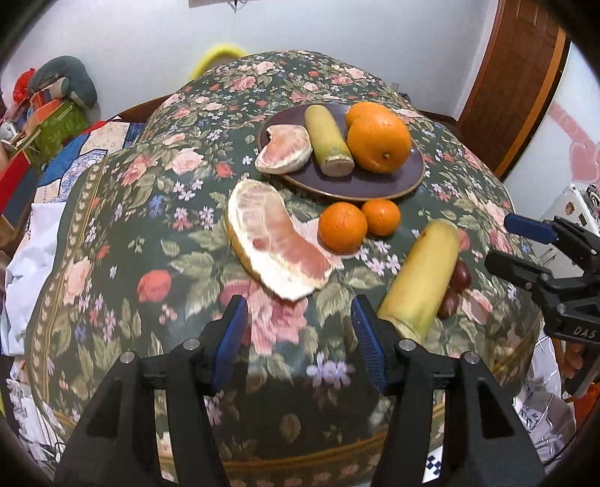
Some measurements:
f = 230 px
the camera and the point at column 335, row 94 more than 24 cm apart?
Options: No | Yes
Yes
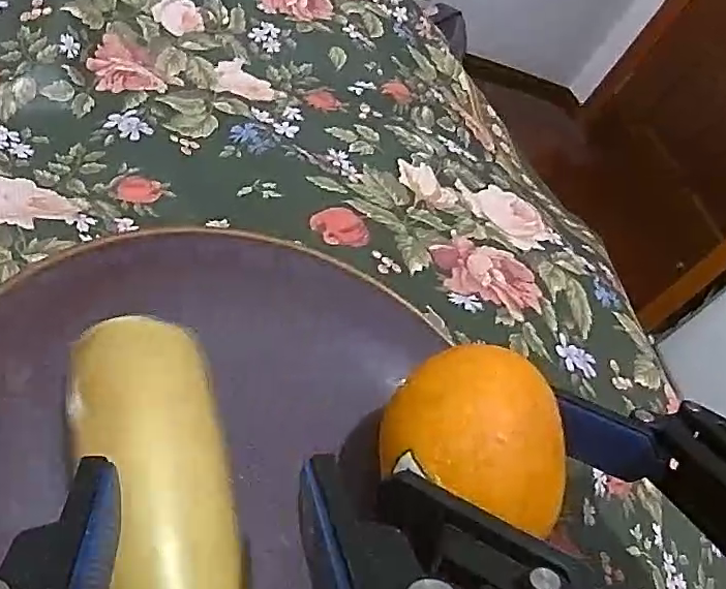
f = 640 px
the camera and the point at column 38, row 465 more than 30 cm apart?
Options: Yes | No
No
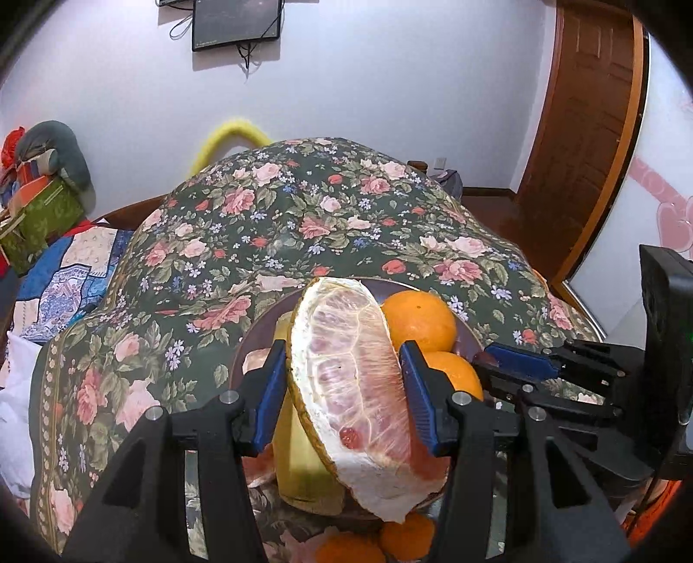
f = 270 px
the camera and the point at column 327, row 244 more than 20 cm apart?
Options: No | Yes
Yes
